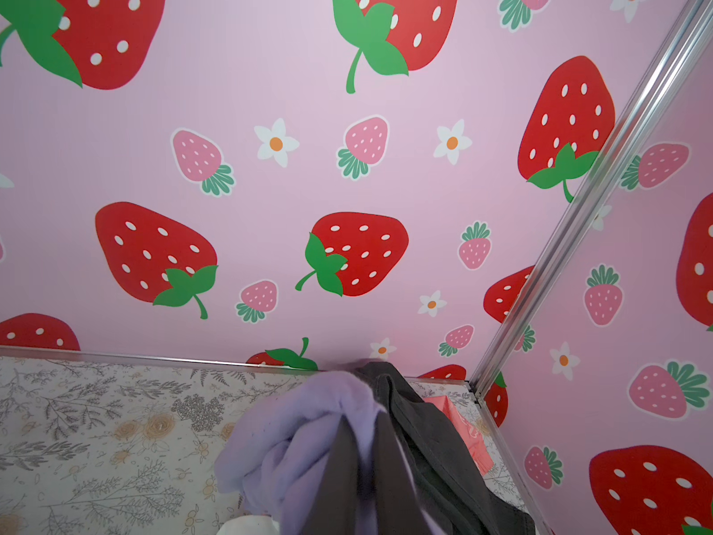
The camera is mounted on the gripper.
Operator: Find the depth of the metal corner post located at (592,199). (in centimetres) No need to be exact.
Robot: 53 centimetres.
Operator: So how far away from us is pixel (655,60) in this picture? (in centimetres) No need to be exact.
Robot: 45 centimetres.
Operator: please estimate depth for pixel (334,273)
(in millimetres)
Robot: 566 millimetres.
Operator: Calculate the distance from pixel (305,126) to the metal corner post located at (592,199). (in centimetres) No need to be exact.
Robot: 52 centimetres.
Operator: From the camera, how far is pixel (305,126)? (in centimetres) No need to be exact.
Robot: 44 centimetres.
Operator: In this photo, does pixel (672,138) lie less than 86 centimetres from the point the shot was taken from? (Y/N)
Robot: Y.
